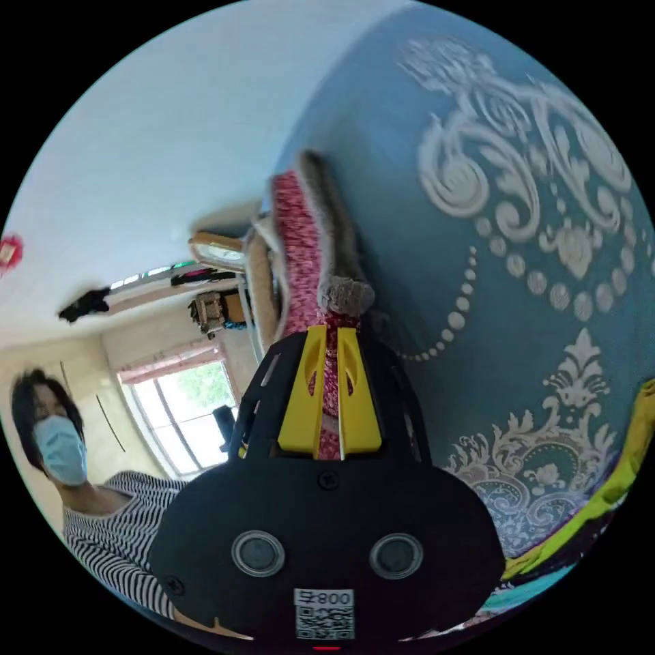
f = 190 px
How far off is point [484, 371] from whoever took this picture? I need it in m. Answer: It's 0.149m away.
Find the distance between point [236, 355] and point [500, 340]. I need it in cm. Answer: My estimate is 355.6cm.
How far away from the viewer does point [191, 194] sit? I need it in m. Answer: Close to 0.422m.
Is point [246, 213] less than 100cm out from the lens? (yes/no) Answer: yes
